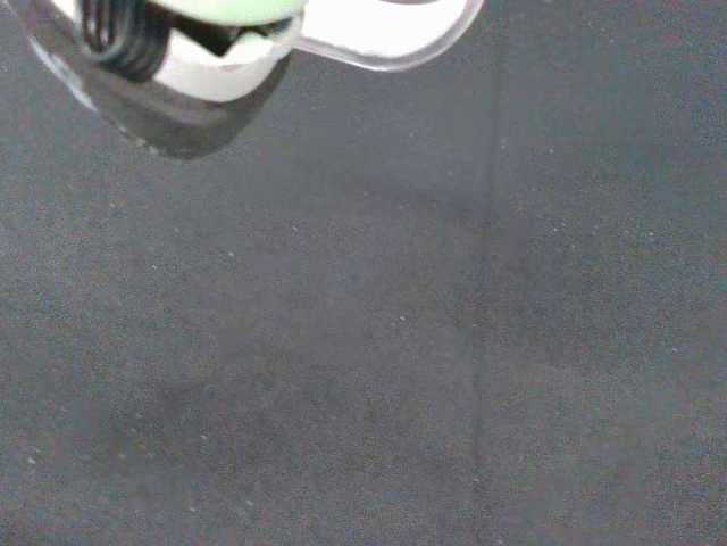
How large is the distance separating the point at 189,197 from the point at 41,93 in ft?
0.300

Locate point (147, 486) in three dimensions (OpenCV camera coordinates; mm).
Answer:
(-59, 57, 189)

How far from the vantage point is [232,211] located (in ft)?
0.867

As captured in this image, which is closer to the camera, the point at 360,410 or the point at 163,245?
the point at 360,410

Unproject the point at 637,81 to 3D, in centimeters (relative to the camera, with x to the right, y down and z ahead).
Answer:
(14.0, -10.0, 36.2)

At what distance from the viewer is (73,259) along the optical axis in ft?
0.785

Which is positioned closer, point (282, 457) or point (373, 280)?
point (282, 457)

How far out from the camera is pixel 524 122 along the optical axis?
326 millimetres

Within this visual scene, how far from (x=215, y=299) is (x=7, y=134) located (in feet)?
0.396

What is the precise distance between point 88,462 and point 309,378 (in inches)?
2.62

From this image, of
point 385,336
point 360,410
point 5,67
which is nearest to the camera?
point 360,410

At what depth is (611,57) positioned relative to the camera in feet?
1.233

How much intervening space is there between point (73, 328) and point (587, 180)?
8.38 inches

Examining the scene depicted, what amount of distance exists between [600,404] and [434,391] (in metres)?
0.054

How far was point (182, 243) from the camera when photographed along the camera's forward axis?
0.250 meters

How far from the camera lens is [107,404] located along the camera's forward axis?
0.671 ft

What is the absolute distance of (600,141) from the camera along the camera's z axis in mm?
322

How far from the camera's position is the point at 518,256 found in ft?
0.869

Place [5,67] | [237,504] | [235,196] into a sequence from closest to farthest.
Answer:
1. [237,504]
2. [235,196]
3. [5,67]

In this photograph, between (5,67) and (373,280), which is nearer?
(373,280)

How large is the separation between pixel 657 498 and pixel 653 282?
0.295ft

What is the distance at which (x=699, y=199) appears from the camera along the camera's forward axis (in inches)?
11.87

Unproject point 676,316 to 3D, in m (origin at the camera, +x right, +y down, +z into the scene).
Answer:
(0.112, 0.015, 0.253)
